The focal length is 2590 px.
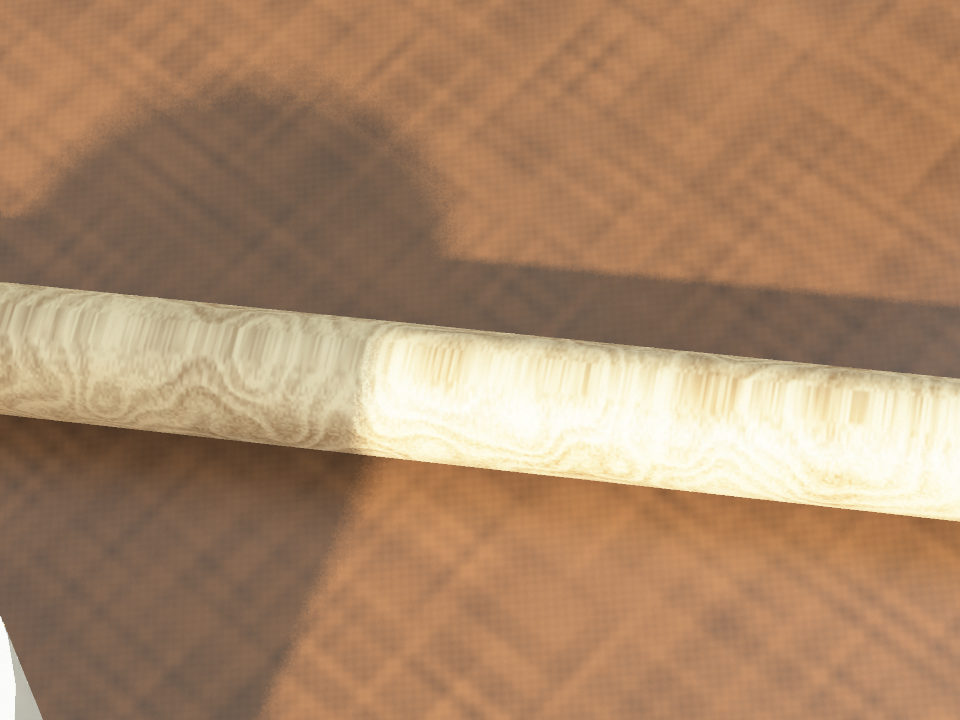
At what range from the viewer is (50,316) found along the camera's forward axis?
0.479m

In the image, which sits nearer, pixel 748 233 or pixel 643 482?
pixel 643 482

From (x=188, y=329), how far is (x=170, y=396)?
0.042ft

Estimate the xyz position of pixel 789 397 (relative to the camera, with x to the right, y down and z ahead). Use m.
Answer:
(0.054, 0.007, 0.451)

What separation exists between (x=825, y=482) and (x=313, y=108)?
141 millimetres

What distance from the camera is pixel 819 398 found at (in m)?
0.450

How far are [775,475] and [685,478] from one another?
0.016m

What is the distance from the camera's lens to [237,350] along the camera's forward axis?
18.51 inches

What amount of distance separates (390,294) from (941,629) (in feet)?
0.410

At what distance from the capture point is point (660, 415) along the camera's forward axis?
454 millimetres

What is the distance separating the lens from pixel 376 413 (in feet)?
1.525

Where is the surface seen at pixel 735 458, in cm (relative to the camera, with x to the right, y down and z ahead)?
(4.5, 1.7, 45.2)

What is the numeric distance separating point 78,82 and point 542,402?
0.458ft

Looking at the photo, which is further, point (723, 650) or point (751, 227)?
point (751, 227)

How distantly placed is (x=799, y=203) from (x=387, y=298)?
0.268 feet

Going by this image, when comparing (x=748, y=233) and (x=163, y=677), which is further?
(x=748, y=233)

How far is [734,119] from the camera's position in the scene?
0.512 metres

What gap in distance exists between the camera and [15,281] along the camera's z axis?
1.689 feet

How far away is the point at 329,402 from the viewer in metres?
0.466

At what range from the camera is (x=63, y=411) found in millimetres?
482

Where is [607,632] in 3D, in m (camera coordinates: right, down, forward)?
(0.023, 0.049, 0.461)
